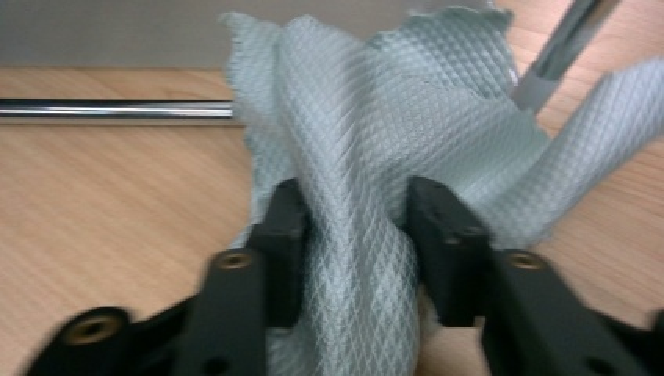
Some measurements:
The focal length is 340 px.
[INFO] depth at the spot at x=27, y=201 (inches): 4.6
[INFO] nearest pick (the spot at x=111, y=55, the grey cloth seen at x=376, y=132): grey cloth seen at x=376, y=132
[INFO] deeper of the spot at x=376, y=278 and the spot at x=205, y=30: spot at x=205, y=30
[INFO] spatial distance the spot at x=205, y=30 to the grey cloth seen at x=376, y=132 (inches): 4.4
